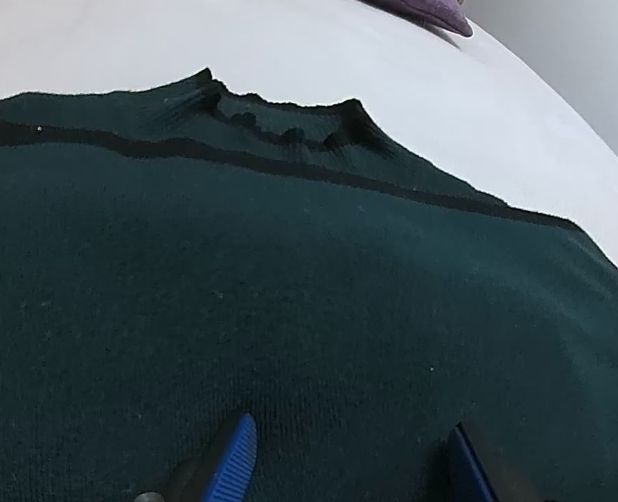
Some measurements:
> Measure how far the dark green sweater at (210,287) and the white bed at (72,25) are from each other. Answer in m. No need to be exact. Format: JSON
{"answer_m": 0.25}
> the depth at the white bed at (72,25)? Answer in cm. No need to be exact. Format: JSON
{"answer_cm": 24}
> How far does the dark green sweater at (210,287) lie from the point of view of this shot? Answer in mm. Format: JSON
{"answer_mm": 124}
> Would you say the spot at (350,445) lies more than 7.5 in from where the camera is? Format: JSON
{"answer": false}
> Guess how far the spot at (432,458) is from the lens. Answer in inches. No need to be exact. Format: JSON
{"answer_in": 4}
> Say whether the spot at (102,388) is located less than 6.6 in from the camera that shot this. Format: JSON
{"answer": true}
